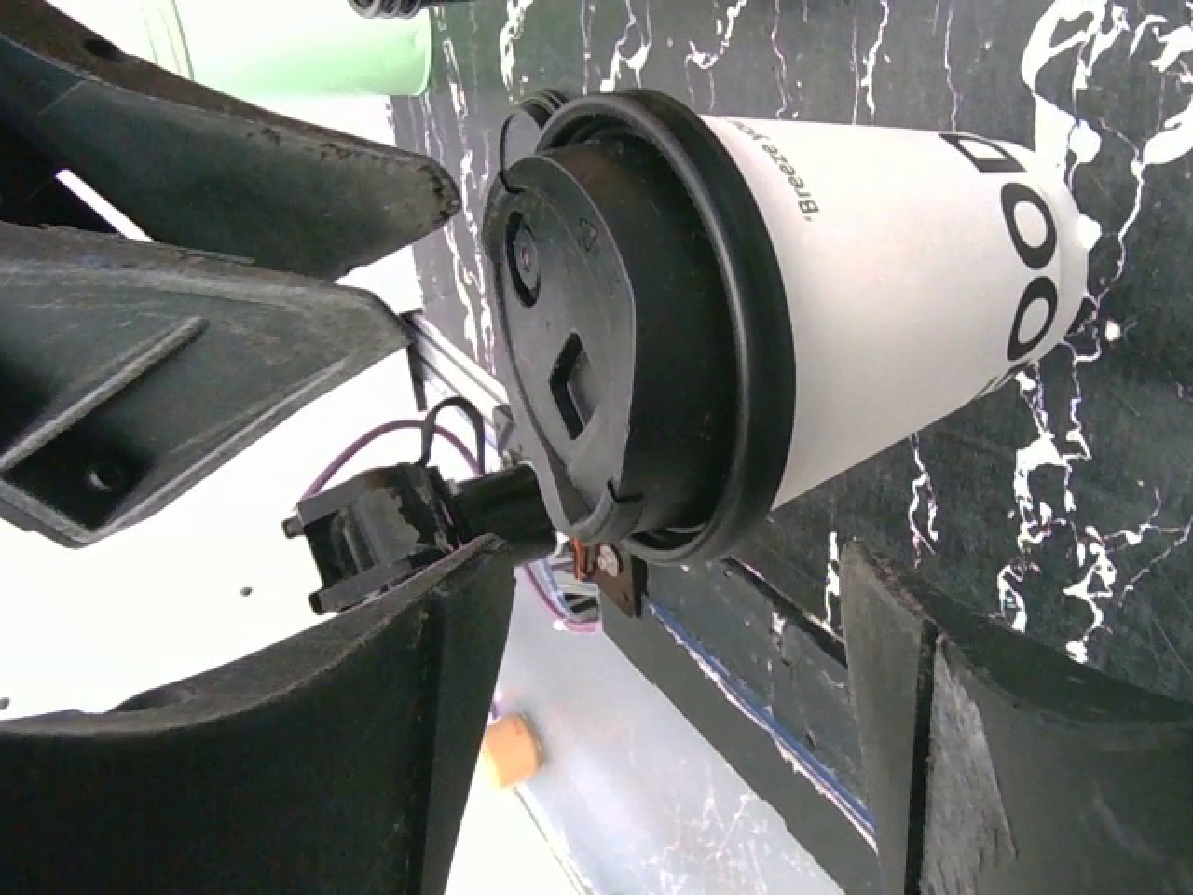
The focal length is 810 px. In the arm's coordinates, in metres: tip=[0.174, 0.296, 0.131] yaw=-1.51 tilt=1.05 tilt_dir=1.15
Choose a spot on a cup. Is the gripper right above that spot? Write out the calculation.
Cup: pixel (780, 284)
Spot straight below the gripper: (706, 538)
Gap right in the image ≈ 0.008 m
Gap up in the image ≈ 0.050 m
Image right, in the arm's axes = (cos(yaw), sin(yaw)) = (cos(-1.51), sin(-1.51)) = (0.061, -0.998)
Image up, in the arm's axes = (-sin(yaw), cos(yaw)) = (0.998, 0.061)
Move = gap right · image right + gap up · image up = 0.008 · (0.061, -0.998) + 0.050 · (0.998, 0.061) = (0.050, -0.005) m
New position = tip + move = (0.174, 0.296) + (0.050, -0.005) = (0.224, 0.291) m
Distance to move = √(0.050² + (-0.005)²) = 0.050 m
Lined up (within 0.02 m)? 0.050 ≥ 0.02, so no
